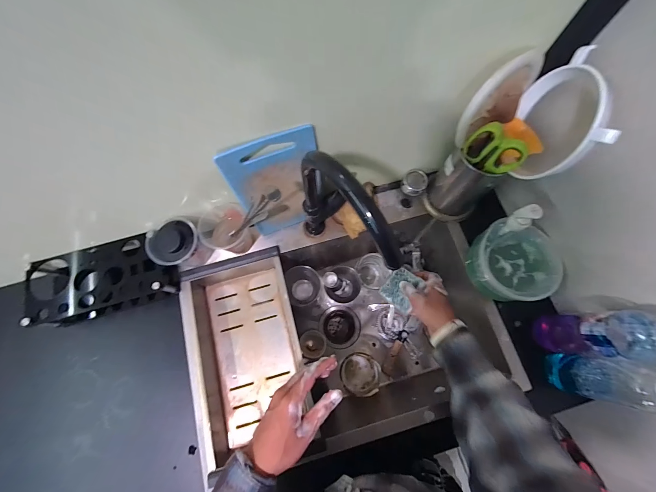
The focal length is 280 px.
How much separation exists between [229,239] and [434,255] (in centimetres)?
51.4

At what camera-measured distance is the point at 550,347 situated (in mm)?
516

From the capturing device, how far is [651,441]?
1.715ft

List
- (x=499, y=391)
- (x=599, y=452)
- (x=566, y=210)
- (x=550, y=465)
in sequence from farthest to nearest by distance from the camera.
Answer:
(x=599, y=452) → (x=566, y=210) → (x=499, y=391) → (x=550, y=465)

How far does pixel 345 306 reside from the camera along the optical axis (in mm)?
778

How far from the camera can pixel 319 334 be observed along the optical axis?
70.1 centimetres

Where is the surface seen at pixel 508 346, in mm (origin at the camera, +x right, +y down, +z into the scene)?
(344, 192, 533)

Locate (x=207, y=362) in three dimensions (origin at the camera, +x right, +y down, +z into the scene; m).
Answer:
(-0.247, 0.240, 0.575)

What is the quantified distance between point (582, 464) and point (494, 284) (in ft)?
1.54

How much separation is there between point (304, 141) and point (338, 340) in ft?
1.80

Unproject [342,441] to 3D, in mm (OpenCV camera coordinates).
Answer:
(25, 343, 489)

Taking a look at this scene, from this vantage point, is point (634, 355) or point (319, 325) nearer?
point (634, 355)

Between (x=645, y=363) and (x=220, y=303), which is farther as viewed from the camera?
(x=220, y=303)

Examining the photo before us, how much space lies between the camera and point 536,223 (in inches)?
20.67

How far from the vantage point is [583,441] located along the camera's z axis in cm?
60.1

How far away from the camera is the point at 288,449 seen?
13.97 inches

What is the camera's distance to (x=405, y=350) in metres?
0.72

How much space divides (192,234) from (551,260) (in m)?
0.66

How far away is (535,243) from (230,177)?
1.838ft

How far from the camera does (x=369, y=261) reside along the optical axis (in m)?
0.76

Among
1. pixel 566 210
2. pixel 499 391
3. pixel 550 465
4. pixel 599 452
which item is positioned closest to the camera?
pixel 550 465

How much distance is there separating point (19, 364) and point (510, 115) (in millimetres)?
996

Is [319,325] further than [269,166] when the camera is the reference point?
Yes
